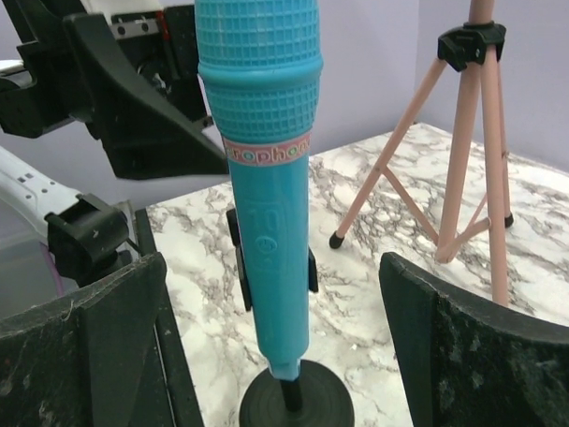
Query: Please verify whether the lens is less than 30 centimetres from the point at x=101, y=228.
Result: No.
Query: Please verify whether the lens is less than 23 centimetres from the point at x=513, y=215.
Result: No.
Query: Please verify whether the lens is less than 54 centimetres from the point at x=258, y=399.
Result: Yes.
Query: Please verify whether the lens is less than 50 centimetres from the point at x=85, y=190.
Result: No.
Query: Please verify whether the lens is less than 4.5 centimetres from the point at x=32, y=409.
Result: No.
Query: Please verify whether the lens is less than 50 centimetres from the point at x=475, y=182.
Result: No.
